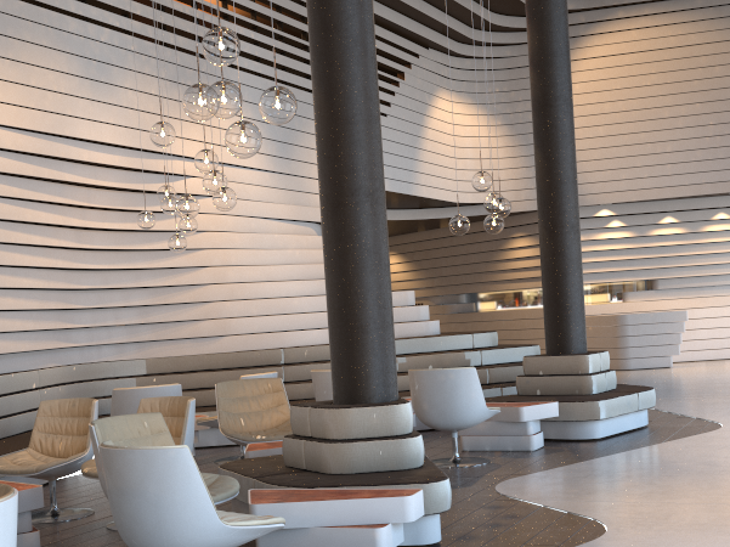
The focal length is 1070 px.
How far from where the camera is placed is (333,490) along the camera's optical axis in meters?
5.15

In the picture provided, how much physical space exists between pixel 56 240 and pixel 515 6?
32.9 ft

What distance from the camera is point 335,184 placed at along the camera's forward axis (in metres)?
6.00

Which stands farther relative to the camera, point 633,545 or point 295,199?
point 295,199

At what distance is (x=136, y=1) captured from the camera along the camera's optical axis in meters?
10.4

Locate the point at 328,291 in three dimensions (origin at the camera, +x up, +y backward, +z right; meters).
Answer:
(-0.10, -6.07, -0.21)

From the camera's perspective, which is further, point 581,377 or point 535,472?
point 581,377

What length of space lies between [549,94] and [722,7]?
8645 mm

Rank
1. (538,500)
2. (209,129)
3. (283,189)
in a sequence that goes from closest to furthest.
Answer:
(538,500)
(209,129)
(283,189)

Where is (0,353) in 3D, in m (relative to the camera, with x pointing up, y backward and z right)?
(-0.65, -8.67, -3.02)

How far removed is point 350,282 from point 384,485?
1.20m

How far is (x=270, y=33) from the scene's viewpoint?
496 inches

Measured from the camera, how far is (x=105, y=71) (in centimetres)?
960

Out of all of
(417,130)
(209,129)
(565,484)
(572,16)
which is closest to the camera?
(565,484)

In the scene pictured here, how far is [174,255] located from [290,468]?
16.5 ft

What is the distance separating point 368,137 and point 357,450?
5.66ft

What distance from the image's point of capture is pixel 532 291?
1953 cm

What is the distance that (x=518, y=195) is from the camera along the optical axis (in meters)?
18.0

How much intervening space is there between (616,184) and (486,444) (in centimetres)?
968

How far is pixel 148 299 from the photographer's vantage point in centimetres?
1064

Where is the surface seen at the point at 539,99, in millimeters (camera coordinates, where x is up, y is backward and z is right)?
(1577, -10075, 1586)

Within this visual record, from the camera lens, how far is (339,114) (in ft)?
19.7

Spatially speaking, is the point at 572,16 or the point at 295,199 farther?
the point at 572,16
